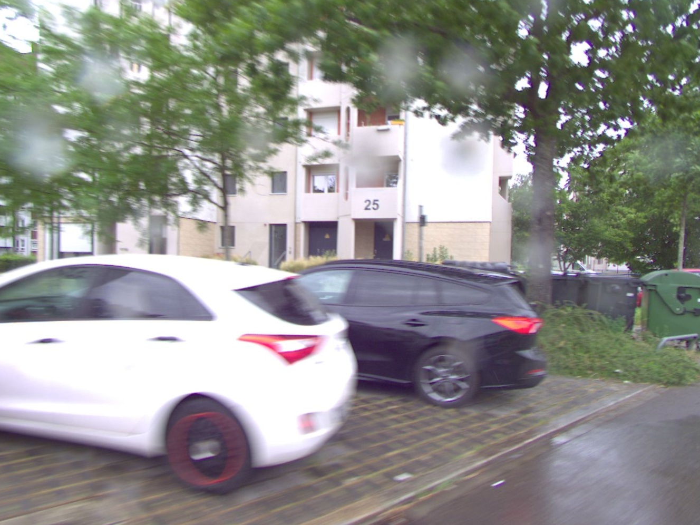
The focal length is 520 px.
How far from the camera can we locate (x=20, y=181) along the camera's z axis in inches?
407

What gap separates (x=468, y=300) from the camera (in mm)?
5665

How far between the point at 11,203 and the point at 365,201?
46.9 feet

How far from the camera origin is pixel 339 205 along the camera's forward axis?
980 inches

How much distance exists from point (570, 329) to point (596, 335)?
380 millimetres

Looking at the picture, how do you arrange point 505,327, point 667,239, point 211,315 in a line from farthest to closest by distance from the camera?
point 667,239
point 505,327
point 211,315

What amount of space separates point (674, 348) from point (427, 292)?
5.91 m

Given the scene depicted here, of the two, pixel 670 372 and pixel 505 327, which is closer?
pixel 505 327

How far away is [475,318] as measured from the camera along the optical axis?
219 inches

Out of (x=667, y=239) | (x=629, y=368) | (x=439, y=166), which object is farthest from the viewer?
(x=667, y=239)

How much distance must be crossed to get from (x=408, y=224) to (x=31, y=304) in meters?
22.0

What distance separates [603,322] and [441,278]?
603 centimetres

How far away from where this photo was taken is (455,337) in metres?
5.59

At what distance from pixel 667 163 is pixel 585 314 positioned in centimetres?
926

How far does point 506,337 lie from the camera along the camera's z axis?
5533mm

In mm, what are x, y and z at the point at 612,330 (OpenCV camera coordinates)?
(4204, 1059, 8899)

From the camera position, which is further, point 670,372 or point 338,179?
point 338,179

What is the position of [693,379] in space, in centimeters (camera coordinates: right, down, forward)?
(458, 151, 749)

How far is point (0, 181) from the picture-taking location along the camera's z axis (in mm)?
11795

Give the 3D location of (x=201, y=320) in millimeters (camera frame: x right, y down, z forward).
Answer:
(-992, 372, 3402)

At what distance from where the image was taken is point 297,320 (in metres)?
3.53

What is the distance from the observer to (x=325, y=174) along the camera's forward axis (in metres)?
25.9

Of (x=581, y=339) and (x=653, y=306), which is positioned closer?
(x=581, y=339)
